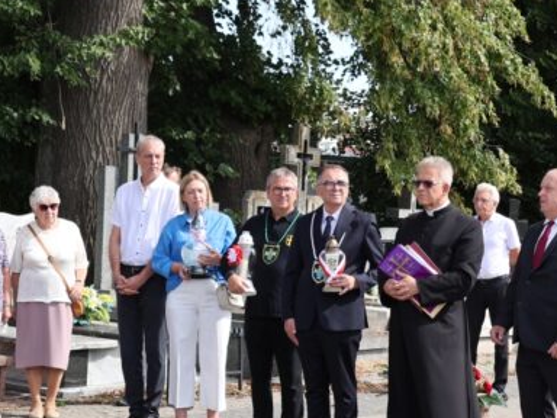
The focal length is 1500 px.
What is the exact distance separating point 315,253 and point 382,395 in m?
4.71

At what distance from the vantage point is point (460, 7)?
66.4 ft

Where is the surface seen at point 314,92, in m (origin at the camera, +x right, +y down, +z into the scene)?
(0.52, -1.71, 21.92)

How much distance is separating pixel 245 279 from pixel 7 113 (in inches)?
324

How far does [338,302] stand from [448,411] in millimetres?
1056

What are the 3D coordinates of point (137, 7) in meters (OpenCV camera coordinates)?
(-1.74, -2.47, 18.31)

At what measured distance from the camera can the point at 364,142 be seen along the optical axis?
2574 cm

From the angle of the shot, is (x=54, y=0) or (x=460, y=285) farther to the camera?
(x=54, y=0)

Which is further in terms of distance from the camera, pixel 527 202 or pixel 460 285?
pixel 527 202

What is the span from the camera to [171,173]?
13.3m

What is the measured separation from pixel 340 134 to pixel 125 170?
22.9ft

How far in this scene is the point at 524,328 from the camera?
8942 millimetres

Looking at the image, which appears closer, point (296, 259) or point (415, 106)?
point (296, 259)

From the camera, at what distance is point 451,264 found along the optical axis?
9479 millimetres

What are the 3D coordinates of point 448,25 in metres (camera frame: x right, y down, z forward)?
(2.28, -2.46, 20.22)

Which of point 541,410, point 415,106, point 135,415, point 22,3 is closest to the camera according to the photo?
point 541,410

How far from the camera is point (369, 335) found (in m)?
17.3

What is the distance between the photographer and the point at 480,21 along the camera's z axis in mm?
20920

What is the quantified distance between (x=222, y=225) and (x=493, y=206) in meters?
4.07

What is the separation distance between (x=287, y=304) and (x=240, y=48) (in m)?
12.0

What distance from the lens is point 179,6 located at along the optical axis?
19.5m

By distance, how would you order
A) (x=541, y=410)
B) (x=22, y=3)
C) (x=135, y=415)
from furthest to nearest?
(x=22, y=3) → (x=135, y=415) → (x=541, y=410)

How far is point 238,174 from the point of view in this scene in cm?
2229
